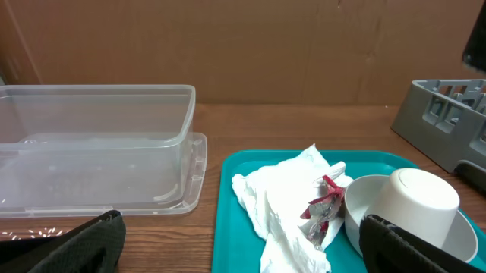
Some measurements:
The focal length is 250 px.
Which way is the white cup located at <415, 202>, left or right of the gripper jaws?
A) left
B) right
B)
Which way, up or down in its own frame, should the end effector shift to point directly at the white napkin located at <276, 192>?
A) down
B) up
A)
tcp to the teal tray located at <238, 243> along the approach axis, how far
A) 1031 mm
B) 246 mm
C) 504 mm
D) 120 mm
D)
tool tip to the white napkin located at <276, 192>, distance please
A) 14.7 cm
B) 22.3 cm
B)
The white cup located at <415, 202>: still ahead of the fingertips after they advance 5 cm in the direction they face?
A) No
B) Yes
B)
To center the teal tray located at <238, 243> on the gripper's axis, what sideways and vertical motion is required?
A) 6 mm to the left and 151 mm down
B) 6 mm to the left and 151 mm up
A)
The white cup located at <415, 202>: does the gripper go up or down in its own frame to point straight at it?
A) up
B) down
B)
